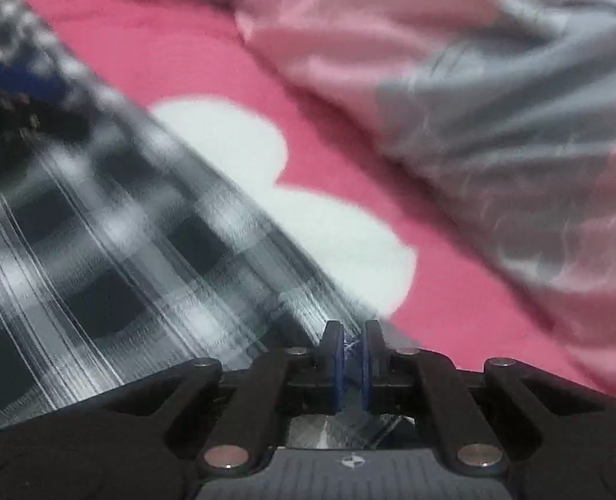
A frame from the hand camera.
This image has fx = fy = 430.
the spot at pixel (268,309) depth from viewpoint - 174 mm.
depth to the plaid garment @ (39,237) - 171 mm.
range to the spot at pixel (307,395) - 91 mm.
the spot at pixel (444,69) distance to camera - 201 mm.
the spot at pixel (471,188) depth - 201 mm.
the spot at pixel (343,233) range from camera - 211 mm.
